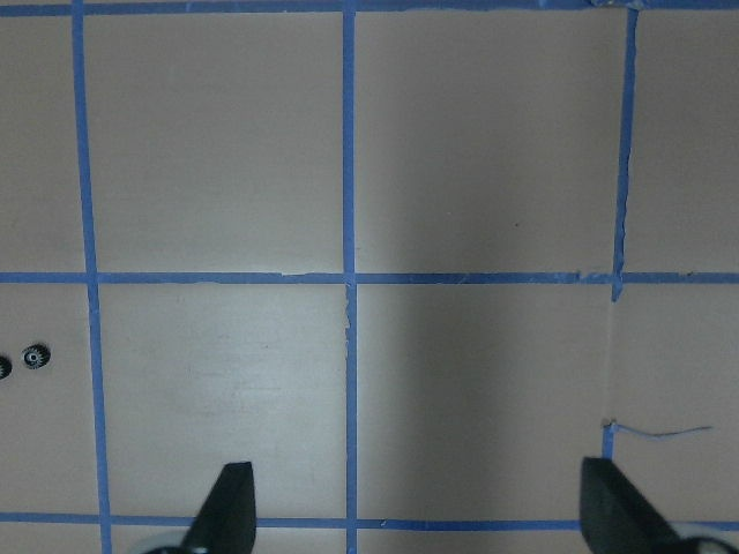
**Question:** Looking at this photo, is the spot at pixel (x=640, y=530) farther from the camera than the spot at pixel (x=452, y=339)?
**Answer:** No

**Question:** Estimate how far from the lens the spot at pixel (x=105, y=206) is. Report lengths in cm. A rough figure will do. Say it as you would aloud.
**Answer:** Forty-nine centimetres

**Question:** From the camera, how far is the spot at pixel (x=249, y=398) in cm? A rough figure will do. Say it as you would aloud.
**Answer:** Fifty-one centimetres

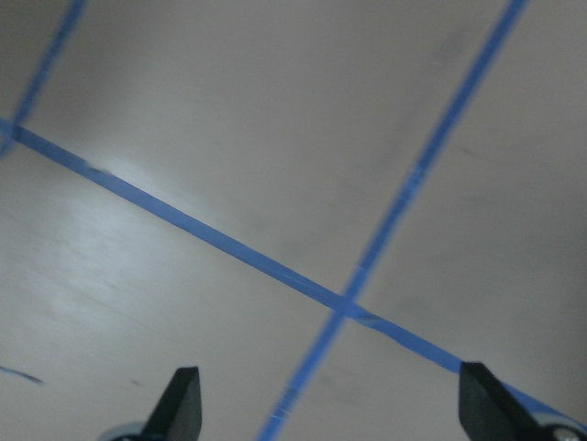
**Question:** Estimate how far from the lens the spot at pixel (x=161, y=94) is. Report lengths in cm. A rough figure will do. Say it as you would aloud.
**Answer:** Twenty-seven centimetres

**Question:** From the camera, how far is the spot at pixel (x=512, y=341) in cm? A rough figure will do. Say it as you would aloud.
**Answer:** Twenty-seven centimetres

